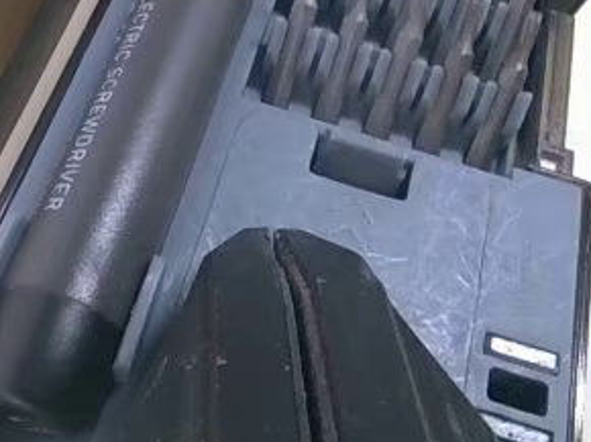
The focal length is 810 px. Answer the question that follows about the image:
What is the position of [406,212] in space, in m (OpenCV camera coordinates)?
(0.015, -0.001, 0.113)

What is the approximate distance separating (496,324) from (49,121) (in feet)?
0.210

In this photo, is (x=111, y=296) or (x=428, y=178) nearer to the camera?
(x=111, y=296)

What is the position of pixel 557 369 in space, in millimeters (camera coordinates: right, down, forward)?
(32, 19, 105)

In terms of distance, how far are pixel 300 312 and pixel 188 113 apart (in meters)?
0.042

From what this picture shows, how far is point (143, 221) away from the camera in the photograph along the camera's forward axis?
0.314 ft

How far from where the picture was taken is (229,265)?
0.275 ft

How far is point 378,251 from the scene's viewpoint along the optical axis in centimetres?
10.9

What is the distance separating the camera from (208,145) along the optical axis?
10.9cm

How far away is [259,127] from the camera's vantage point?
0.114 meters

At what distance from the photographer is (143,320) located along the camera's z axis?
3.57 inches

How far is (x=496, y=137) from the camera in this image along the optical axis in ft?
0.397

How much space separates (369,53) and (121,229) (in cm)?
5.0

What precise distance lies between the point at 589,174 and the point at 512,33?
0.107ft

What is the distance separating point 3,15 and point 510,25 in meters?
0.080

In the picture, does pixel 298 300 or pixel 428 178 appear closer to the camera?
pixel 298 300

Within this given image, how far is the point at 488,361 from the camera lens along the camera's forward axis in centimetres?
10.4

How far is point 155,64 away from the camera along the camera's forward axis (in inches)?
4.19

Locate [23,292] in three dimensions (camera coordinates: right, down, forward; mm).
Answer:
(-30, 8, 88)
